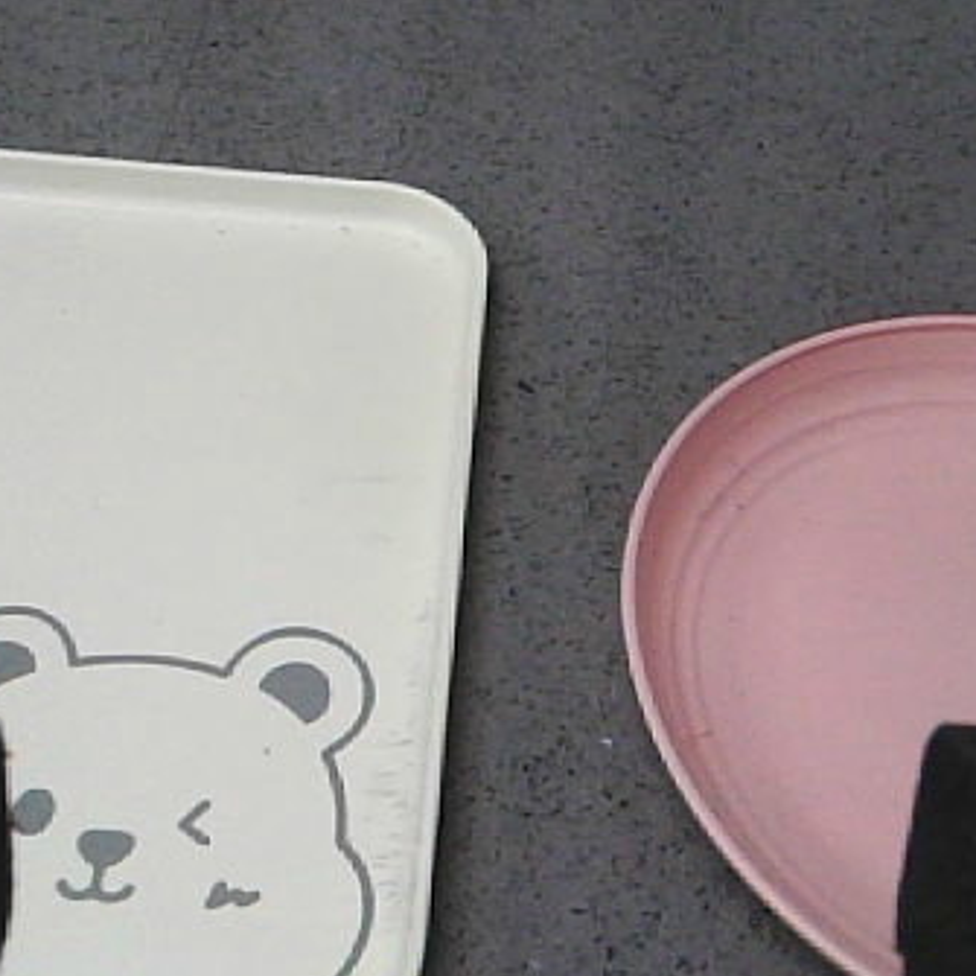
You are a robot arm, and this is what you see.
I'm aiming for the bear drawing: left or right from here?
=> left
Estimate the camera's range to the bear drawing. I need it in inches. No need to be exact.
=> 12 inches
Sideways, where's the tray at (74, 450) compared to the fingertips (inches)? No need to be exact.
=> left: 4 inches
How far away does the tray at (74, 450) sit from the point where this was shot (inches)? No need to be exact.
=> 15 inches
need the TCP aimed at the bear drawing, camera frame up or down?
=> down
